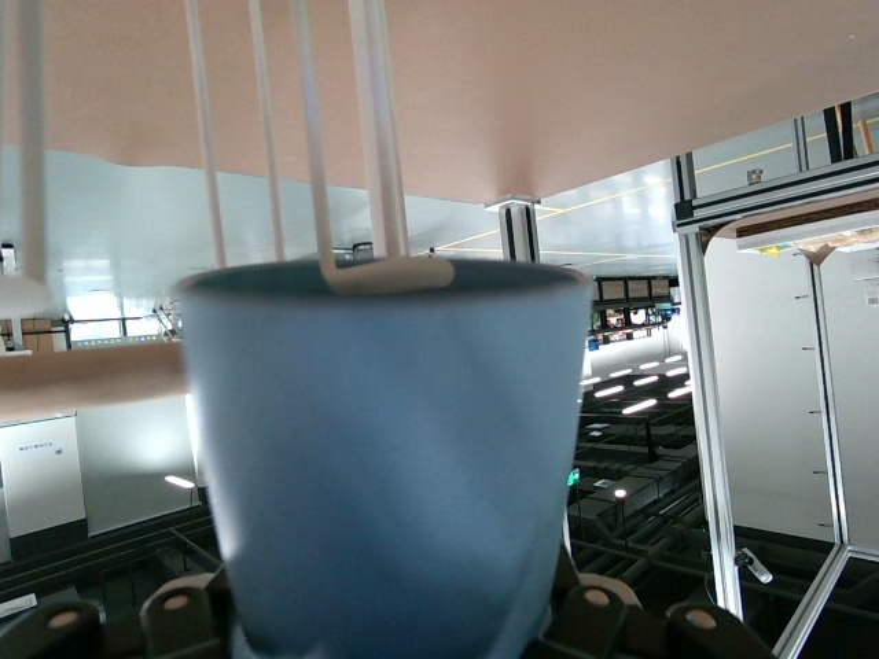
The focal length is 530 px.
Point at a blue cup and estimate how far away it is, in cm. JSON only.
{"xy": [385, 467], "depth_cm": 7.4}
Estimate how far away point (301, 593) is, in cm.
8.3
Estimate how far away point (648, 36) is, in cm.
32.1
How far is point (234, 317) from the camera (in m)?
0.072
